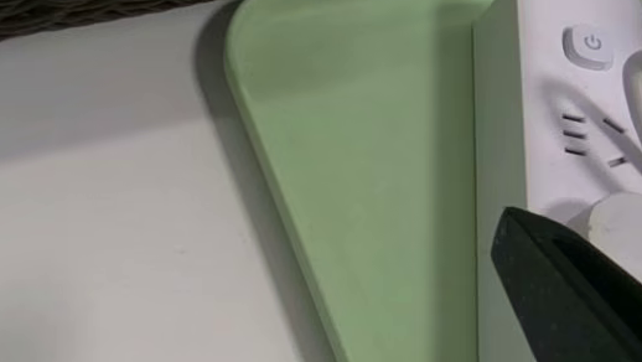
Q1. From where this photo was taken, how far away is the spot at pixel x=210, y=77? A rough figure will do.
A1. Its depth is about 29 cm.

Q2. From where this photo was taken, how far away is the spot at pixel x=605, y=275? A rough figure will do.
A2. Its depth is about 11 cm.

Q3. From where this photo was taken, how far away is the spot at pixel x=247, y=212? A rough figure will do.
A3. Its depth is about 27 cm.

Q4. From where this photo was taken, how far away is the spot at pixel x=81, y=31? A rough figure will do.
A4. Its depth is about 28 cm.

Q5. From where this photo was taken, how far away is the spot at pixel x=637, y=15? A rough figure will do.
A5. Its depth is about 32 cm.

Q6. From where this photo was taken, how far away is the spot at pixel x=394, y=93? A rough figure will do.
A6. Its depth is about 31 cm.

